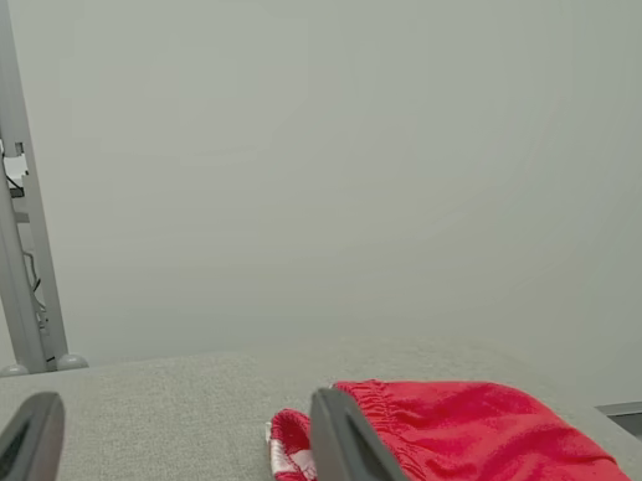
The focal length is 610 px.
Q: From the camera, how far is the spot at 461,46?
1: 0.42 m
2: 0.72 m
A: 2: 0.72 m
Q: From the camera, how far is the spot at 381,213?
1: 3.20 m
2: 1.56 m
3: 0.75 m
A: 3: 0.75 m
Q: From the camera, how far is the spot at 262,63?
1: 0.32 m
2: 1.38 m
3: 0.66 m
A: 3: 0.66 m
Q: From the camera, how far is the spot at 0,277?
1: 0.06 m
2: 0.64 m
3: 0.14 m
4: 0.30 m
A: 2: 0.64 m
